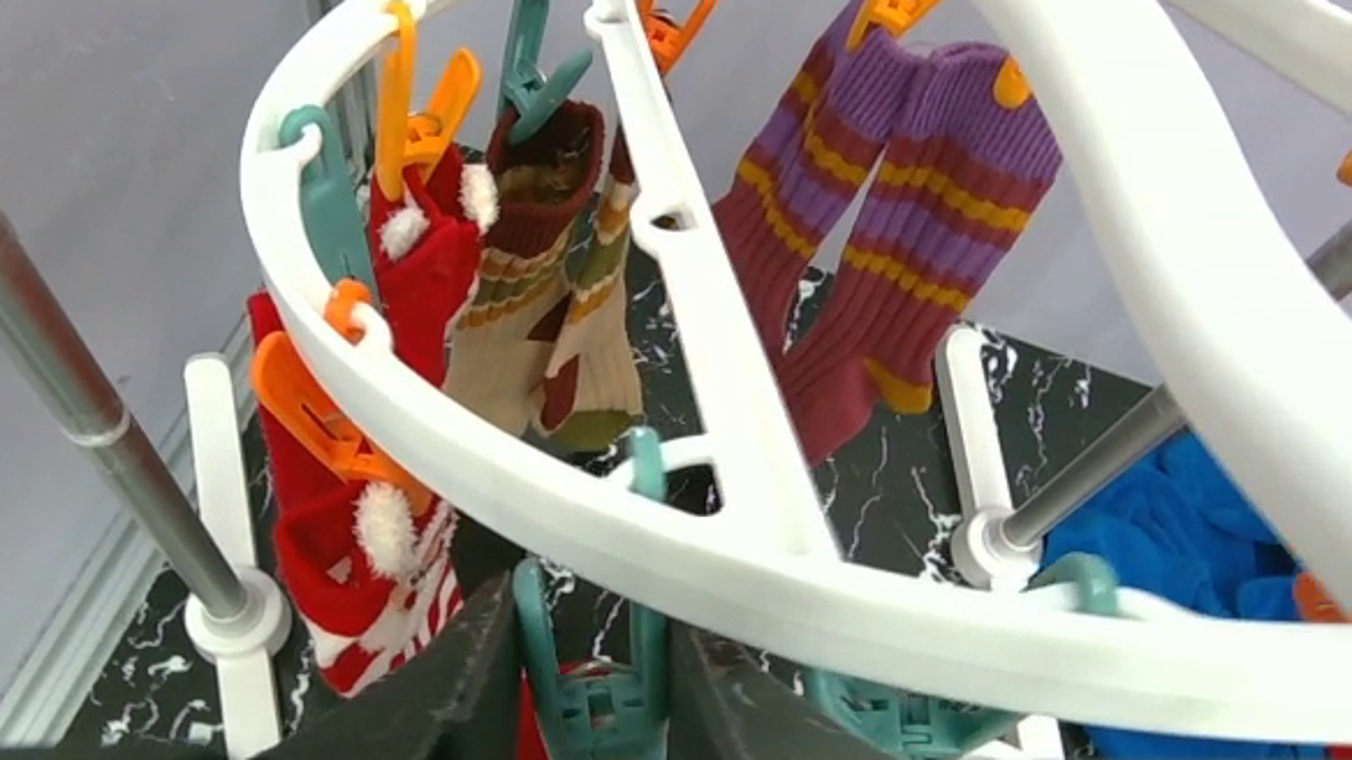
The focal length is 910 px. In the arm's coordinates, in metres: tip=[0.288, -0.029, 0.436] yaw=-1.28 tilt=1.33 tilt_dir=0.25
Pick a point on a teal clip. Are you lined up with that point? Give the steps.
Teal clip: pixel (603, 698)
Going straight down, the gripper lands at: (603, 614)
Offset right in the image ≈ 0.000 m
Offset up in the image ≈ -0.015 m
Image right, in the arm's axes = (cos(yaw), sin(yaw)) = (cos(-1.28), sin(-1.28)) = (0.287, -0.958)
Image up, in the arm's axes = (-sin(yaw), cos(yaw)) = (0.958, 0.287)
Move = offset right * image right + offset up * image up = 0.000 * (0.287, -0.958) + (-0.015) * (0.958, 0.287) = (-0.014, -0.004) m
Target = tip + move = (0.288, -0.029) + (-0.014, -0.004) = (0.274, -0.033) m
Distance to move = sqrt((-0.014)^2 + (-0.004)^2) = 0.015 m
Lined up (within 0.02 m)? 0.015 < 0.02, so yes
